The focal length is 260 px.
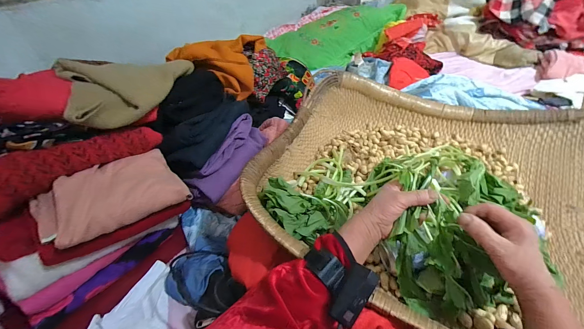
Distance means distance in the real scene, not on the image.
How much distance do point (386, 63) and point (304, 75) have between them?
0.34 m

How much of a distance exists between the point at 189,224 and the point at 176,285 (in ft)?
0.45

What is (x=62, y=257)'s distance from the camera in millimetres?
439

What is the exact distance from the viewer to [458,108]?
70.7 centimetres

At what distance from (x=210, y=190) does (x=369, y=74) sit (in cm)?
80.9

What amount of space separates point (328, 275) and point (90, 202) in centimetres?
45.3

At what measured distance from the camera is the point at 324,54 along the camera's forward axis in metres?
1.31

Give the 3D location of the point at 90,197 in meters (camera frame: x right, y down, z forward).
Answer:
(-0.377, 0.062, 0.488)

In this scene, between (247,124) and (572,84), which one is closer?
(247,124)

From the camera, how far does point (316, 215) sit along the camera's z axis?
1.646 feet

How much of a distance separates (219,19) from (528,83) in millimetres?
1432

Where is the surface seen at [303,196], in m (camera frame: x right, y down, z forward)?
(0.022, 0.058, 0.480)

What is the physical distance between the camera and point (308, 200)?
0.48 metres

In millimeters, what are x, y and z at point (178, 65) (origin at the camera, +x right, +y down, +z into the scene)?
(-297, -261, 687)

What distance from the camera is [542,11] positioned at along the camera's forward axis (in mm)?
1075

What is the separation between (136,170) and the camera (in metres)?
0.51

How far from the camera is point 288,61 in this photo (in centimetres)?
108.0

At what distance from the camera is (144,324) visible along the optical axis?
501 mm

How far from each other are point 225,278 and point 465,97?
79.8 centimetres

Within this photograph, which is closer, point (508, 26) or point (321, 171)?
point (321, 171)

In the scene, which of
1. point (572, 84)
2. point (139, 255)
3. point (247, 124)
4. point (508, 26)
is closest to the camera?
point (139, 255)

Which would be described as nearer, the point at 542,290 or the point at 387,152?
the point at 542,290

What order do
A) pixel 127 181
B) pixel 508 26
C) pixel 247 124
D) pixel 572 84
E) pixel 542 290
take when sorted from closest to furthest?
pixel 542 290 → pixel 127 181 → pixel 247 124 → pixel 572 84 → pixel 508 26
